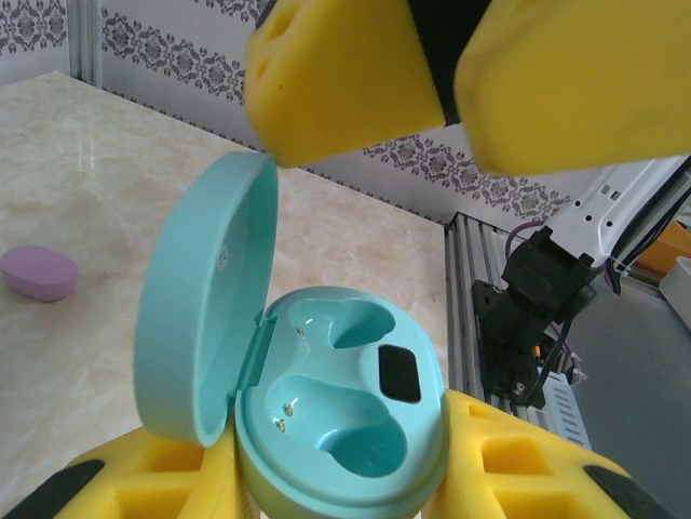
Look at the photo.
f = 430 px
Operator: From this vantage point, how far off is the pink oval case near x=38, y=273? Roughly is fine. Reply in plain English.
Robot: It's roughly 35 cm from the lens.
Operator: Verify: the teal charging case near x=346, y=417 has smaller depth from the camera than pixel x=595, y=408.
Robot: Yes.
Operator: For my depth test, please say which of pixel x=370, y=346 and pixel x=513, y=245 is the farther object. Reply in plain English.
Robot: The more distant is pixel x=513, y=245.
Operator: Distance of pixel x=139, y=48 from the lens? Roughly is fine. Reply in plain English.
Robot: 74 cm.
